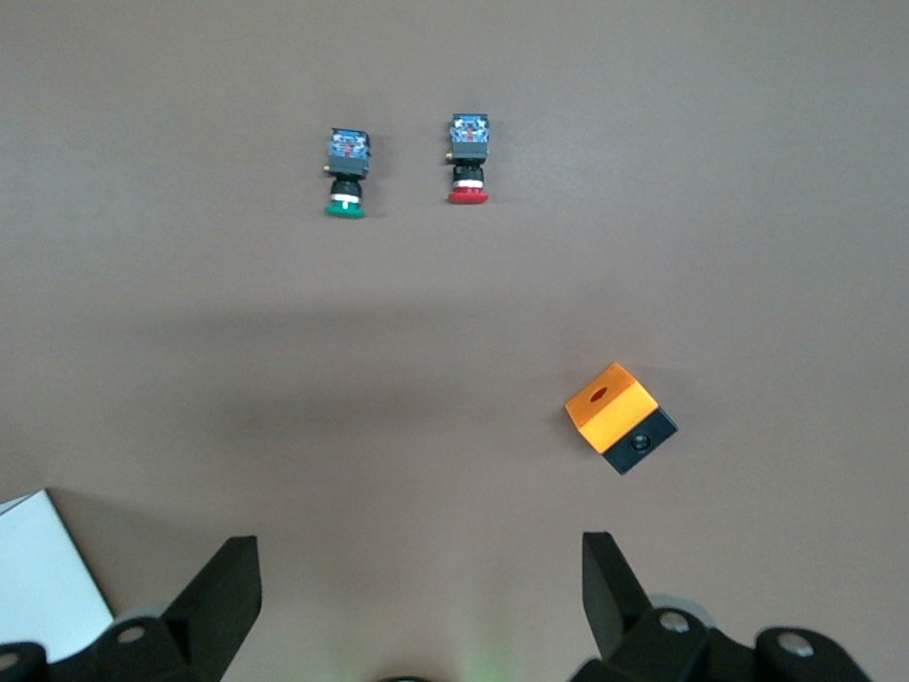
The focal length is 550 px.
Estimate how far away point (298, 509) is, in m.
0.621
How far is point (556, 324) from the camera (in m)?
0.571
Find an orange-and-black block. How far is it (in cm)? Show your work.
Location: (614, 412)
Edges: (589, 383), (648, 452)
Size in pixels = √((648 − 589)² + (452 − 383)²) = 91 px
Physical size ≈ 9.1 cm
Depth = focal length × physical size / size in pixels = 550 × 9.1 / 91 = 55.0 cm
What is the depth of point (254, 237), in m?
0.556
